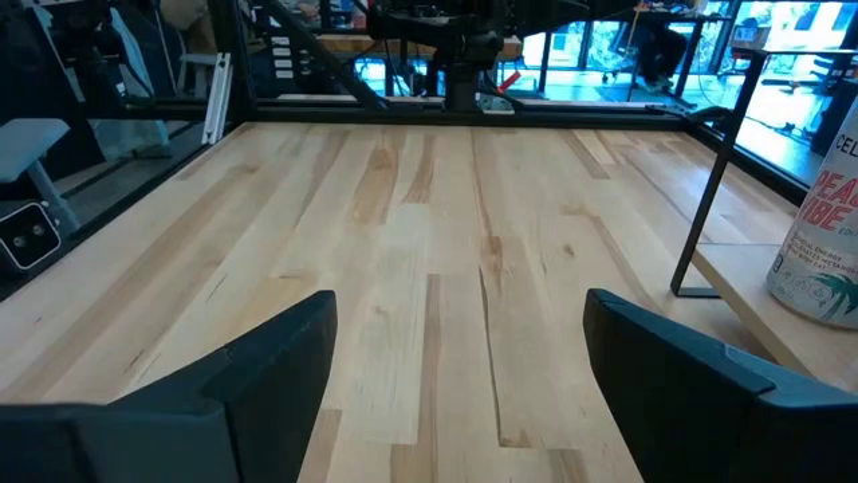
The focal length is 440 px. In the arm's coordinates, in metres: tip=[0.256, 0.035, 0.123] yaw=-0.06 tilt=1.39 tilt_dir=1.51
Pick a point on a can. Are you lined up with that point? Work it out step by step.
Can: pixel (811, 279)
Spot straight below the gripper: below the image
Offset right in the image ≈ 0.212 m
Offset up in the image ≈ 0.116 m
Image right, in the arm's axes = (cos(yaw), sin(yaw)) = (cos(-0.06), sin(-0.06)) = (0.998, -0.060)
Image up, in the arm's axes = (-sin(yaw), cos(yaw)) = (0.060, 0.998)
Move = offset right × image right + offset up × image up = 0.212 × (0.998, -0.060) + 0.116 × (0.060, 0.998) = (0.219, 0.103) m
New position = tip + move = (0.256, 0.035) + (0.219, 0.103) = (0.475, 0.138) m
Length of the move = √(0.219² + 0.103²) = 0.242 m
Lined up (within 0.02 m)? 0.242 ≥ 0.02, so no
